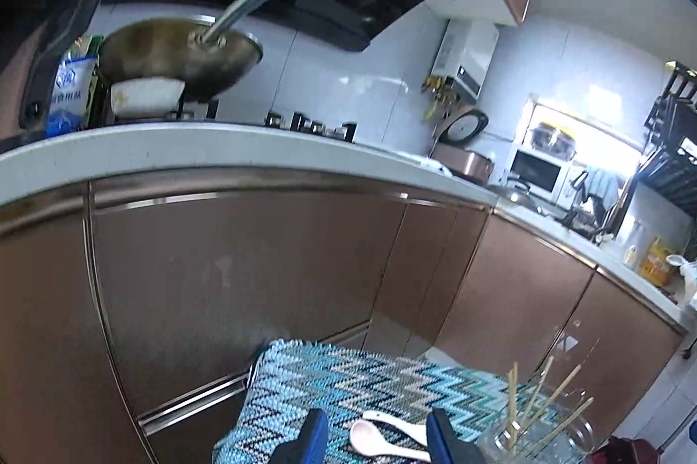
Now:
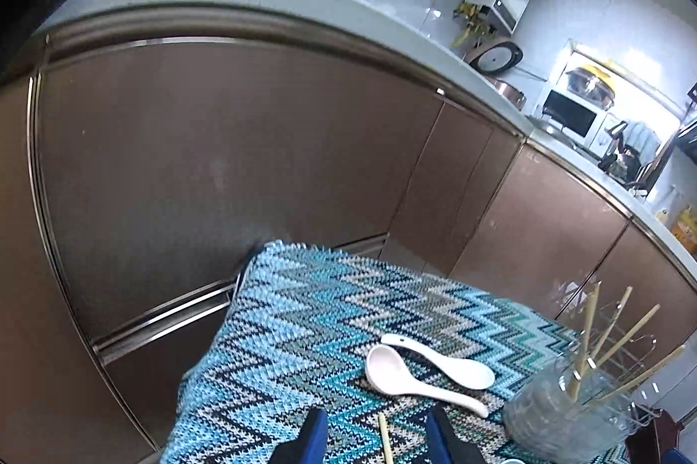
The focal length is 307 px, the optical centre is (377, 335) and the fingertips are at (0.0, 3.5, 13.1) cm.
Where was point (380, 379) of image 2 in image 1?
[361, 445]
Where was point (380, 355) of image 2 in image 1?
[361, 428]
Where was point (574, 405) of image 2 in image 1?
[509, 454]
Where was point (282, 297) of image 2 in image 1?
[286, 387]
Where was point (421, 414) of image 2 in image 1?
out of view
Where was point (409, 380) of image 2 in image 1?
[384, 445]
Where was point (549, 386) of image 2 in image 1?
[487, 442]
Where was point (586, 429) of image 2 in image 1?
out of view
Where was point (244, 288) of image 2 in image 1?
[257, 379]
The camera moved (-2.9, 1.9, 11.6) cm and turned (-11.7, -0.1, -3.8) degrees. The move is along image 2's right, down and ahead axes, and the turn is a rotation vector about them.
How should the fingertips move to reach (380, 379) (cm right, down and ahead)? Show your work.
In image 1: (361, 445)
Lens distortion: small
Without the rotation = (361, 445) rotated by (11.7, 0.1, 3.8) degrees = (357, 377)
Shift in x = 357 − 380 = -23 px
Pixels from centre = 357 − 377 = -20 px
Depth = (focal length × move right − pixels from centre × move ahead) ÷ shift = (307 × (-2.9) − (-20) × 11.6) ÷ (-23) = (-890.3 − (-232)) ÷ (-23) = -658.3 ÷ (-23) = 28.6 cm
Right of the camera = (x − centre x) × depth ÷ focal length = (380 − 377) × 28.6 ÷ 307 = 0.3 cm
Down from the camera = (y − centre y) × depth ÷ focal length = (379 − 335) × 28.6 ÷ 307 = 4.1 cm
Offset = (right, down, depth) − fingertips = (0.3, 4.1, 28.6) − (0.0, 3.5, 13.1) = (0.3, 0.6, 15.5) cm
If I closed now, would that point be between the fingertips? no
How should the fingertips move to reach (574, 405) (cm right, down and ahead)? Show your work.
In image 1: (509, 454)
Lens distortion: too large to triangulate
Depth by eye ≈ 23.5 cm
Right of the camera ≈ 18.1 cm
Down from the camera ≈ 6.4 cm
Offset = (right, down, depth) − fingertips = (18.1, 6.4, 23.5) − (0.0, 3.5, 13.1) = (18.1, 2.9, 10.4) cm
If I closed now, would that point be between the fingertips? no
